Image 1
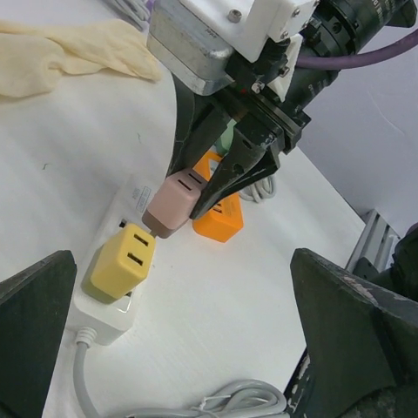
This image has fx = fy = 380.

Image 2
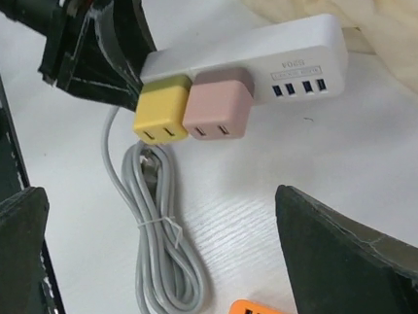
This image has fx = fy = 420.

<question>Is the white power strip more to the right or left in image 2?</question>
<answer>right</answer>
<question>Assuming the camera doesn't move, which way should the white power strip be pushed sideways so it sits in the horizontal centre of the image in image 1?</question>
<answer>right</answer>
